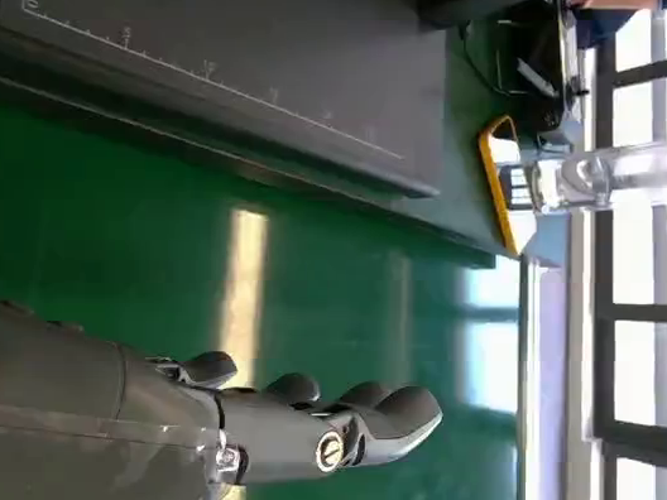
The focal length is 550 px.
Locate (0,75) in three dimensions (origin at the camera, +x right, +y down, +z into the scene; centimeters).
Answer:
(-16.3, -8.6, 25.5)

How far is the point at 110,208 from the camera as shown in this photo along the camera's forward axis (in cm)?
34.4

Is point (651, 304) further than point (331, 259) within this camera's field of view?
Yes

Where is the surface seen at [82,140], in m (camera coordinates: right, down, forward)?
(-0.158, -0.069, 0.331)

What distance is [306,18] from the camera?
0.373 m

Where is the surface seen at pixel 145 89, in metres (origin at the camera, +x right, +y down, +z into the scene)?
(-0.099, -0.085, 0.281)

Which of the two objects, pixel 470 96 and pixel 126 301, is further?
pixel 470 96

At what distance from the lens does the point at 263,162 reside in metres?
0.375

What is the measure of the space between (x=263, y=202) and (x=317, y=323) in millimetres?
120

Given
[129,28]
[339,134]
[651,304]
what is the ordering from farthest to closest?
[651,304] → [339,134] → [129,28]

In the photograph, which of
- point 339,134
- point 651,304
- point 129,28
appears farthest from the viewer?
point 651,304

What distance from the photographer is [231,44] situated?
1.053 feet

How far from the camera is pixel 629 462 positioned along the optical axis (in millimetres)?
2955

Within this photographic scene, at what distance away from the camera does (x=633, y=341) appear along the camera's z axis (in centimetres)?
303.0

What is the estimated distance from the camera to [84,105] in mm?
286

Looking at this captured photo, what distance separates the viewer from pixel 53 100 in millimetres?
280

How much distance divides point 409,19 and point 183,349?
1.099ft

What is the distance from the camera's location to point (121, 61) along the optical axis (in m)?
0.267

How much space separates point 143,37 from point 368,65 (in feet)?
0.647

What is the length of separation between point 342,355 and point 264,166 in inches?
8.34

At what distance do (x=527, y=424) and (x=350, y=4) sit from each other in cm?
61.7

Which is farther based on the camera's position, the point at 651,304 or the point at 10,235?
the point at 651,304

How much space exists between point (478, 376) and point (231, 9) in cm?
54.4
